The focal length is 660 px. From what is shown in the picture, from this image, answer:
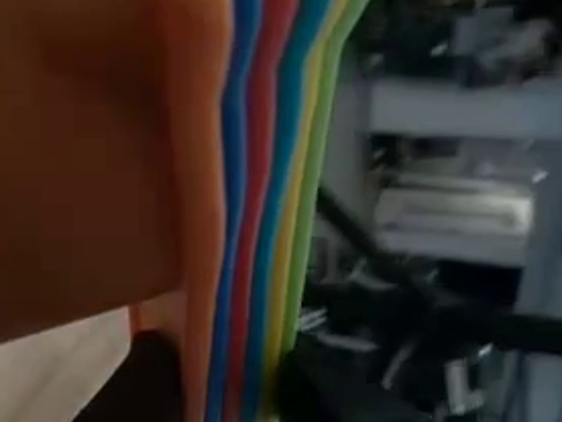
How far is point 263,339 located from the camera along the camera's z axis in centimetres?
9.1

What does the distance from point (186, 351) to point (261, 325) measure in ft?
0.04

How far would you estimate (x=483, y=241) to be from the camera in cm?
577.4

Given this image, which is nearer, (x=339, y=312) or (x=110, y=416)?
(x=110, y=416)

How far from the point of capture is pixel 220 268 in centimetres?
8.3

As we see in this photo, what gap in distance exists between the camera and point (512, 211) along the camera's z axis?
5.67 meters

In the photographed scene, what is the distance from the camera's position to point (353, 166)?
542.8 centimetres

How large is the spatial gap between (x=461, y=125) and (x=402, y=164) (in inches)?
21.59

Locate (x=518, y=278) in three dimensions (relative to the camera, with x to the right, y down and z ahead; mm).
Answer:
(1929, 570, 5803)

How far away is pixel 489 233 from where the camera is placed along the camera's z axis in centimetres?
575.4

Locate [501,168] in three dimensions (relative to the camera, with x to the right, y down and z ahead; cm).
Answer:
(172.4, -32.9, 562.2)

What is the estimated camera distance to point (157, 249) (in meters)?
0.08

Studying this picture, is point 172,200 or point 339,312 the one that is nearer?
point 172,200

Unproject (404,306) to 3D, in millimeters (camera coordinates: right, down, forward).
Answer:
(138, 111, 784)

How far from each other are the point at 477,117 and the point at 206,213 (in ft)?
18.77

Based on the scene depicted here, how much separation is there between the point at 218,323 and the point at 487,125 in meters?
5.73

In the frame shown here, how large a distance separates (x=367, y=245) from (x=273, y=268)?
0.68 metres

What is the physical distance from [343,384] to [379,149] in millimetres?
5824

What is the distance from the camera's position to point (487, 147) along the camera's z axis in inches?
221.39

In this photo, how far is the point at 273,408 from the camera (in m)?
0.09
